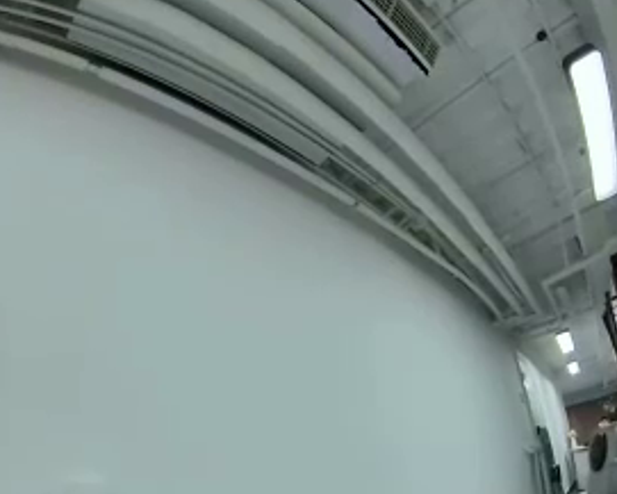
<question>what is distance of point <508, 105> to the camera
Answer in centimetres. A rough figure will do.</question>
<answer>Roughly 178 cm</answer>
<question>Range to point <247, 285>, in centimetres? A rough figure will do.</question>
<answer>Roughly 105 cm</answer>
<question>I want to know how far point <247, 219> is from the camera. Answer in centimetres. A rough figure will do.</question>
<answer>Roughly 124 cm</answer>
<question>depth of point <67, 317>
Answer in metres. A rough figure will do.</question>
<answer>Roughly 0.60 m</answer>
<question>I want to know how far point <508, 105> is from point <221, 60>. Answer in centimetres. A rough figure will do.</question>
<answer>Roughly 141 cm</answer>
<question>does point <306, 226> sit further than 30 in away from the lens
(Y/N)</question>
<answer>Y</answer>
